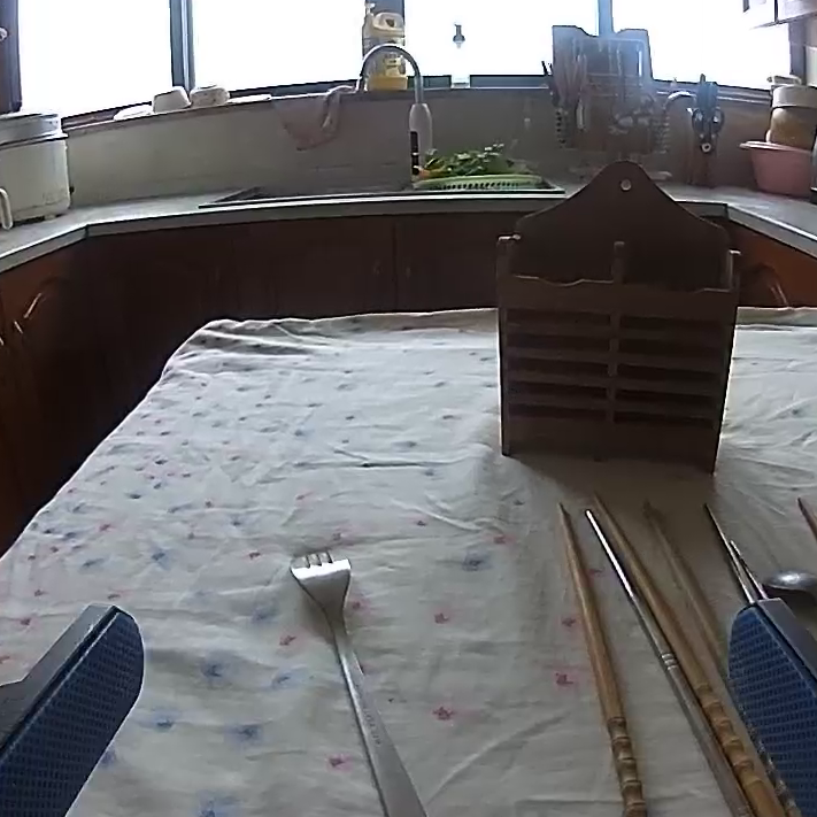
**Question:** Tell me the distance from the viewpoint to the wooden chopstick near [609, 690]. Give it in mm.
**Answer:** 259 mm

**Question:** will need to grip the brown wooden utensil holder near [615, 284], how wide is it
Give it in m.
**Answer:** 0.143 m

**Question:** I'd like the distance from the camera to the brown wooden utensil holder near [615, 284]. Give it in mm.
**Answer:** 403 mm

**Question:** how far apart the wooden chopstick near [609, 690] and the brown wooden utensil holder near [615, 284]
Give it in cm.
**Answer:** 23.6 cm

